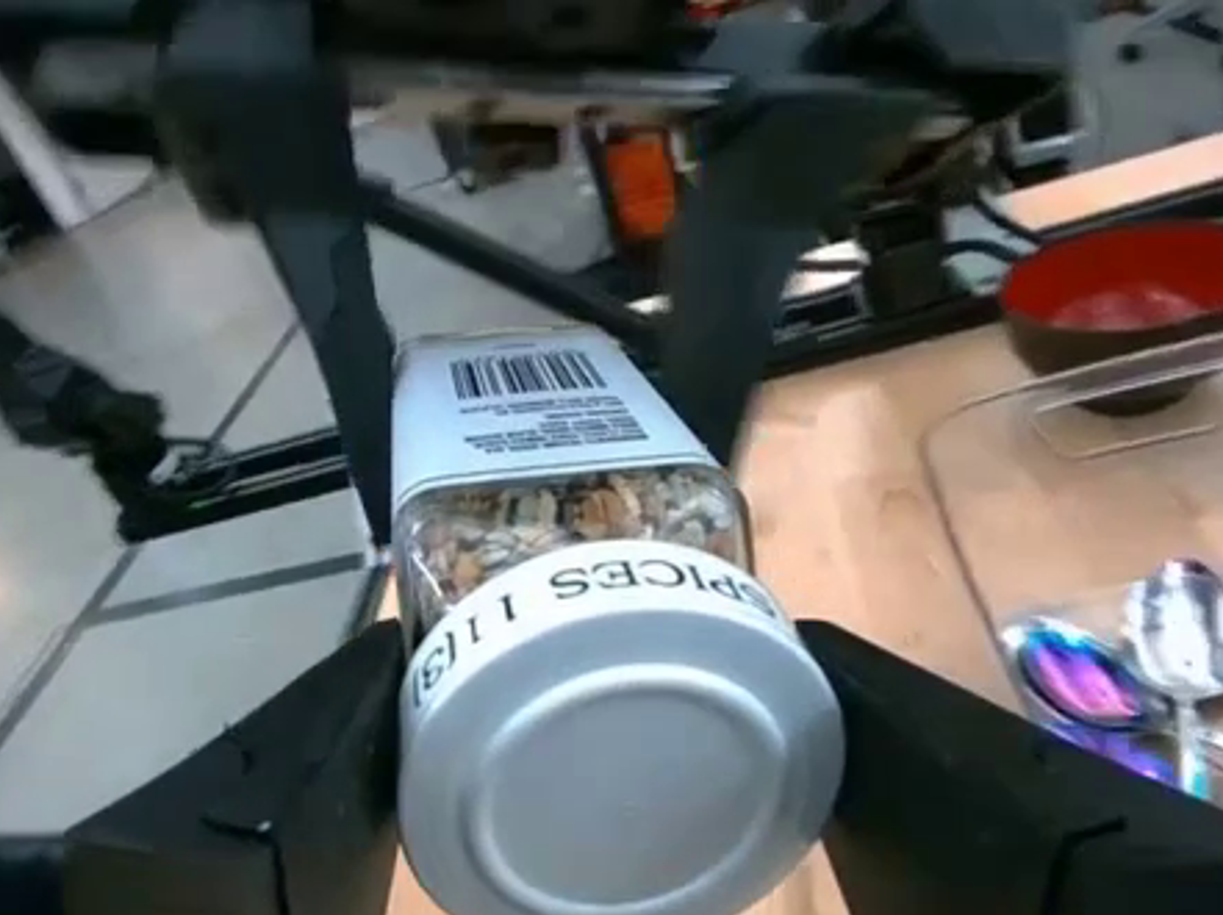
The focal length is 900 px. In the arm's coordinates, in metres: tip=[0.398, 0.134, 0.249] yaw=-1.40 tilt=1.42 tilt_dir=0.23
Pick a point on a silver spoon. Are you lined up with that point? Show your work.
Silver spoon: at (1182, 619)
Spot straight below the gripper: (599, 657)
Error right in the image ~ 0.168 m
Error up in the image ~ 0.177 m
Image right, in the arm's axes = (cos(yaw), sin(yaw)) = (cos(-1.40), sin(-1.40)) = (0.170, -0.985)
Image up, in the arm's axes = (-sin(yaw), cos(yaw)) = (0.985, 0.170)
Move = error right * image right + error up * image up = 0.168 * (0.170, -0.985) + 0.177 * (0.985, 0.170) = (0.203, -0.135) m
New position = tip + move = (0.398, 0.134) + (0.203, -0.135) = (0.601, -0.001) m
Length of the move = sqrt(0.203**2 + (-0.135)**2) = 0.244 m
Lined up (within 0.02 m)? 0.244 >= 0.02, so no
